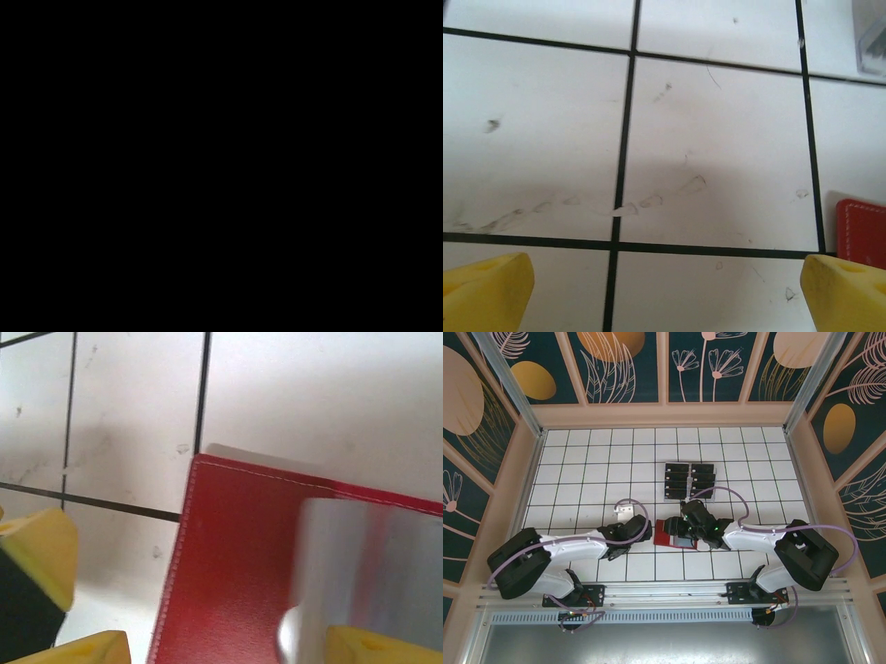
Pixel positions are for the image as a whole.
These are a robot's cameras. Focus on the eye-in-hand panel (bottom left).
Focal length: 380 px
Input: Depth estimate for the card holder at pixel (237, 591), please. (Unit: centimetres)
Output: 14.0 centimetres.
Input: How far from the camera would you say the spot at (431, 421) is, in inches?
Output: About 4.3 inches from the camera.
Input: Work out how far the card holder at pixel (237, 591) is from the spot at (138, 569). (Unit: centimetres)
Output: Straight line: 6.3 centimetres.
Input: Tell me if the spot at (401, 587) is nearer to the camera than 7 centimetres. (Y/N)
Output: N
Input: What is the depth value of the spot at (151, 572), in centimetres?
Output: That's 17.7 centimetres.
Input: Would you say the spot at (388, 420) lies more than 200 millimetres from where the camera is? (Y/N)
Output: N
